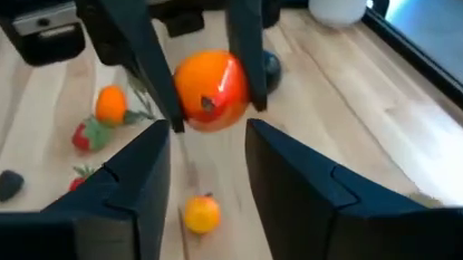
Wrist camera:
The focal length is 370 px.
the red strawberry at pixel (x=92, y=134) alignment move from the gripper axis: Left: 10.0 centimeters, then down: 12.7 centimeters.
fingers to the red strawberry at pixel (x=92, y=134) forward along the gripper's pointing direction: 22.6 centimeters.
